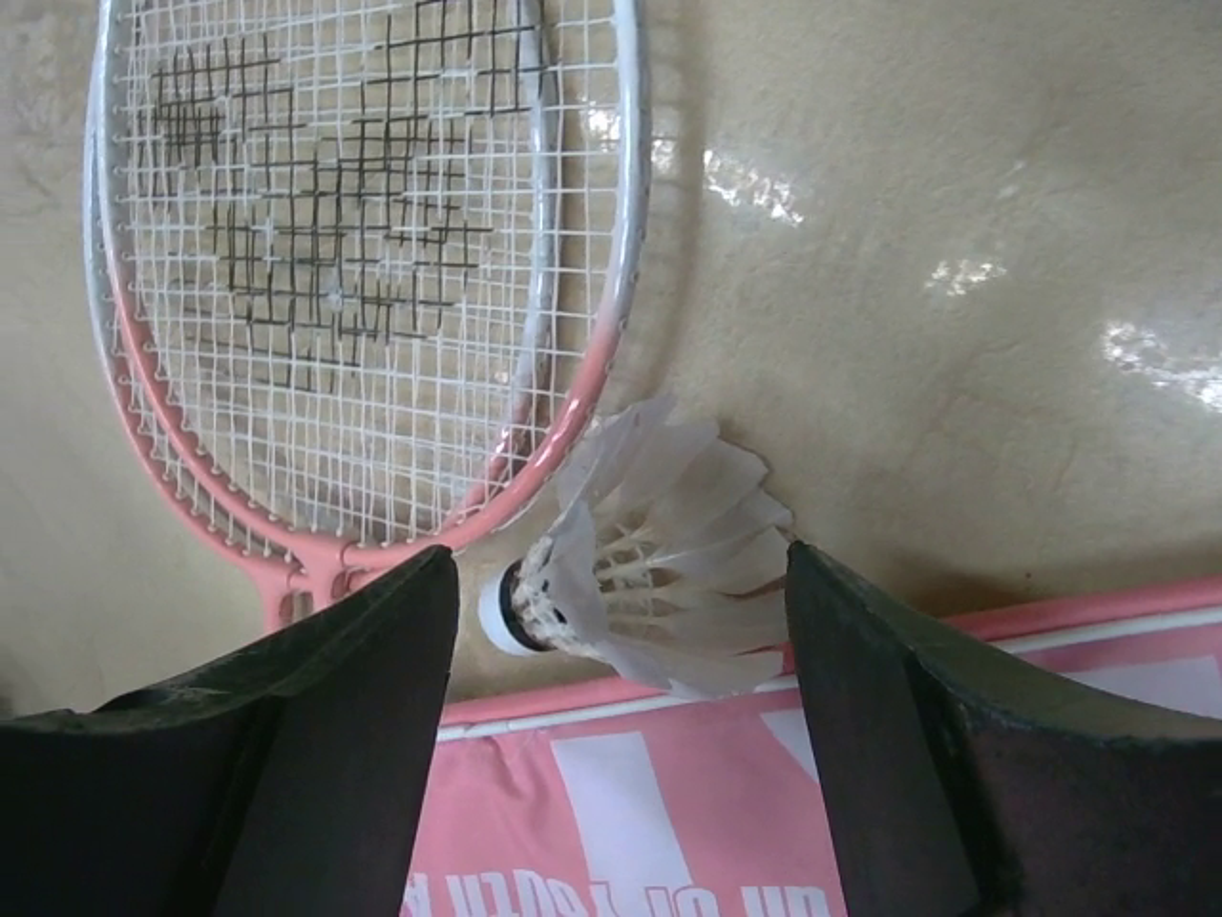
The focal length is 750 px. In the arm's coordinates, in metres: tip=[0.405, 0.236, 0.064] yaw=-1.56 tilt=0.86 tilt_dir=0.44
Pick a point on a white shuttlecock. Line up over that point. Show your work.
White shuttlecock: pixel (652, 581)
Going straight down, the gripper lands at: (699, 521)
Offset right in the image ≈ -0.014 m
Offset up in the image ≈ -0.017 m
Image right, in the arm's axes = (cos(yaw), sin(yaw)) = (cos(-1.56), sin(-1.56)) = (0.011, -1.000)
Image up, in the arm's axes = (-sin(yaw), cos(yaw)) = (1.000, 0.011)
Move = offset right × image right + offset up × image up = -0.014 × (0.011, -1.000) + (-0.017) × (1.000, 0.011) = (-0.017, 0.014) m
Goal = tip + move = (0.405, 0.236) + (-0.017, 0.014) = (0.388, 0.250) m
Distance to move = √((-0.017)² + 0.014²) = 0.022 m
Lined up to begin with (within 0.02 m)? 0.022 ≥ 0.02, so no
